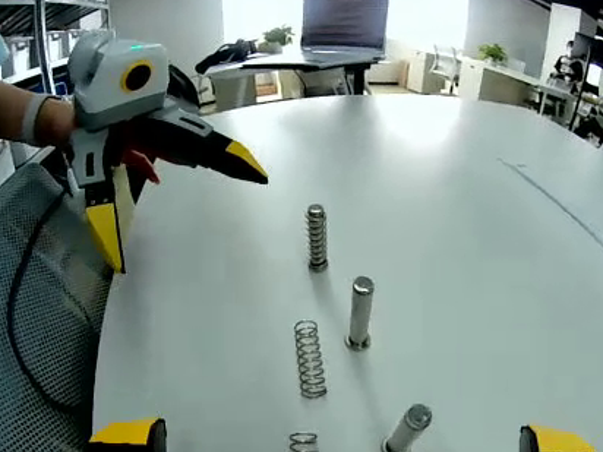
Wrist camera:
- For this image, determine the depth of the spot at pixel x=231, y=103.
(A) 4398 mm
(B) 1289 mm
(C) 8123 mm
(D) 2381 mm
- D
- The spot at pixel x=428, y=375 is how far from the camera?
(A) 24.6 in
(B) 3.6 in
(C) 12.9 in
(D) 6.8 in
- D
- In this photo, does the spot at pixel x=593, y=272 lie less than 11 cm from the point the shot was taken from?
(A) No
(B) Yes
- A
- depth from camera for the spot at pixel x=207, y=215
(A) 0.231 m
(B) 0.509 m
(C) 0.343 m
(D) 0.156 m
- C
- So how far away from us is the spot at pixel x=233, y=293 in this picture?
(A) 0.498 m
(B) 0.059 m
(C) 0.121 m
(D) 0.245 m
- D
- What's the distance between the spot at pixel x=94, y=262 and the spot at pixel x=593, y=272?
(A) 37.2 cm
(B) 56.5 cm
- B
